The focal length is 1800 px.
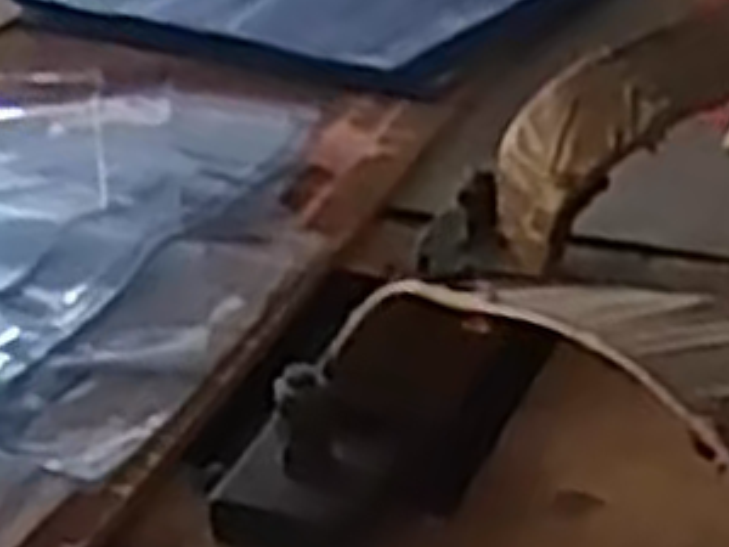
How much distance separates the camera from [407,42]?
0.967 meters

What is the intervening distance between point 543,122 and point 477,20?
0.307 meters

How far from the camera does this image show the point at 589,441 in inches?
26.43

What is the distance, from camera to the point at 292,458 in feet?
2.006

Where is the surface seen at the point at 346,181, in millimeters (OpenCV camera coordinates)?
(-9, -44, 857)

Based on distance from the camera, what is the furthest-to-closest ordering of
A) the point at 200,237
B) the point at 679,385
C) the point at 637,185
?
the point at 637,185 > the point at 200,237 > the point at 679,385

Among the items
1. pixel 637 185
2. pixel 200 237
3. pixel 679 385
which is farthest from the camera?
pixel 637 185

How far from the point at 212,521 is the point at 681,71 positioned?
0.847ft

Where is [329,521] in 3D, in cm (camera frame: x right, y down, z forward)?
(-1.2, 8.4, 60.7)

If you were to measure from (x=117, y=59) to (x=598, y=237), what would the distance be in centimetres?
32.6

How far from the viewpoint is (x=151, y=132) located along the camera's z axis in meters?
0.854

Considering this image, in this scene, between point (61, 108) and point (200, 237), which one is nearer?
point (200, 237)

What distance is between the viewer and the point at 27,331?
2.321 ft

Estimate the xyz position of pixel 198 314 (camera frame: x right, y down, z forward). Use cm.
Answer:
(-6.9, 1.7, 73.6)

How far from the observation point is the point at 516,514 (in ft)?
2.049

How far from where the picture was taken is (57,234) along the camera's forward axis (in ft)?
2.531

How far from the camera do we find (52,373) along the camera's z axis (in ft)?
2.264

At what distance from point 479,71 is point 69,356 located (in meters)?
0.372

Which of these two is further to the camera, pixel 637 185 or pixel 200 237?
pixel 637 185

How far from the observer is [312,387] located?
1.996 ft

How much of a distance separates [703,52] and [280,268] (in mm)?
195

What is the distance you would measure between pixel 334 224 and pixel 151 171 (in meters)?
0.089
